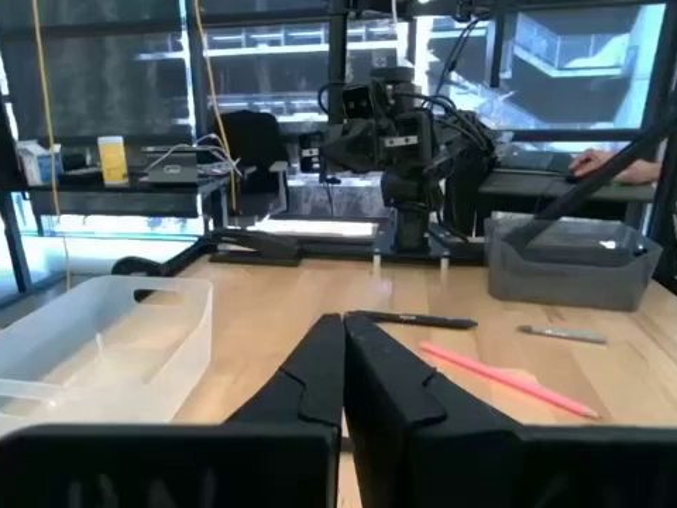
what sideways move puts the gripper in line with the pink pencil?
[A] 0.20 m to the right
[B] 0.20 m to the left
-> A
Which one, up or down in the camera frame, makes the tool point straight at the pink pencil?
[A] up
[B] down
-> B
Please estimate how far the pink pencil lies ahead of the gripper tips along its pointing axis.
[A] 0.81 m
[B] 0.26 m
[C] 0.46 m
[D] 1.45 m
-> B
